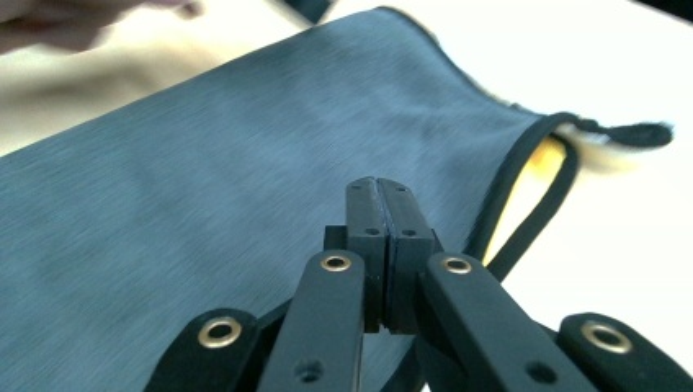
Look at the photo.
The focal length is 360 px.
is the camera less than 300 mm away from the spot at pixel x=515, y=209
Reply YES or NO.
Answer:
YES
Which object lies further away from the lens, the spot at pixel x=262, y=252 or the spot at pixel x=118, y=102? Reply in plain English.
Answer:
The spot at pixel x=118, y=102 is the more distant one.
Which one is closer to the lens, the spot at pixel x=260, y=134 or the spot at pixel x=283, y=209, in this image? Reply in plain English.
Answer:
Looks like the spot at pixel x=283, y=209.
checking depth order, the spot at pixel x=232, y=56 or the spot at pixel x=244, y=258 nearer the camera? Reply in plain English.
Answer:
The spot at pixel x=244, y=258, by the look of it.
